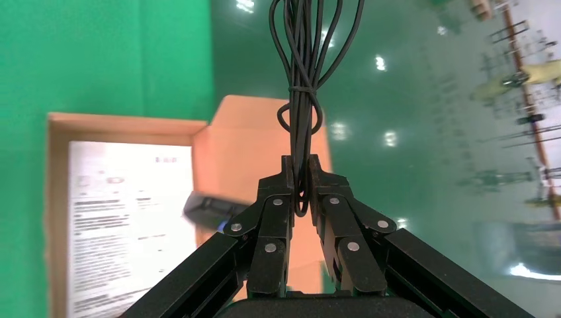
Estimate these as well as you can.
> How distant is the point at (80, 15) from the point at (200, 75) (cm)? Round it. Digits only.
17
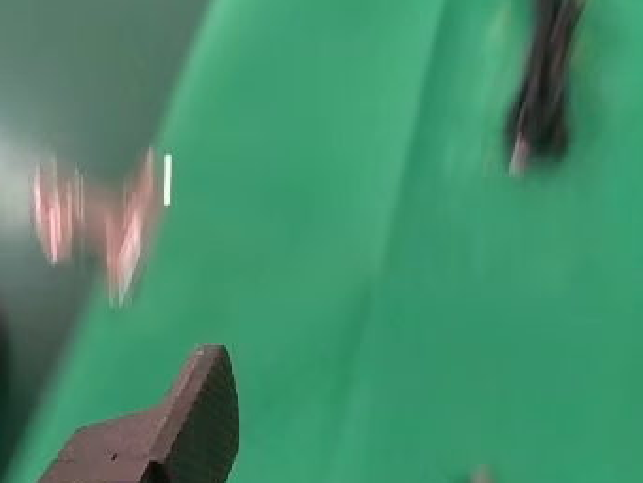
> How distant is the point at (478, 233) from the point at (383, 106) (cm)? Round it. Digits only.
10
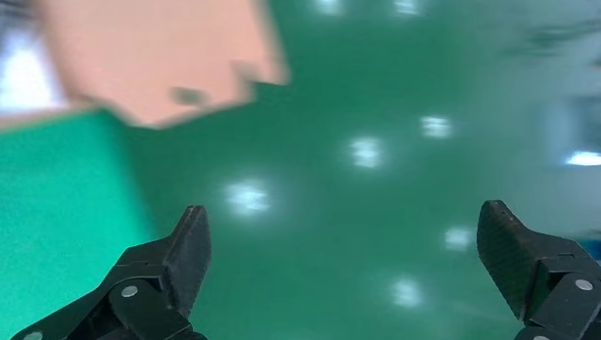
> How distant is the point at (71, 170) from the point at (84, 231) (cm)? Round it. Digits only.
6
